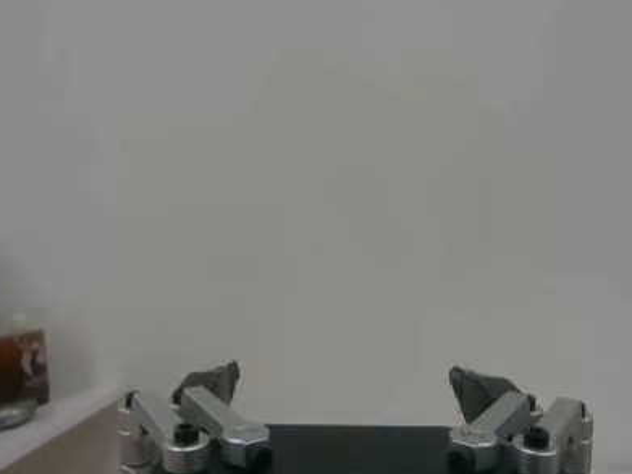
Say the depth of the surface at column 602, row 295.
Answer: 62.6 centimeters
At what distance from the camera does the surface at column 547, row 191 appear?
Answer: 64.0 centimeters
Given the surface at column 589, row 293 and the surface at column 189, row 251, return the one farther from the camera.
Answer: The surface at column 189, row 251
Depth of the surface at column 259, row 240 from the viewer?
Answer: 70.6 centimeters
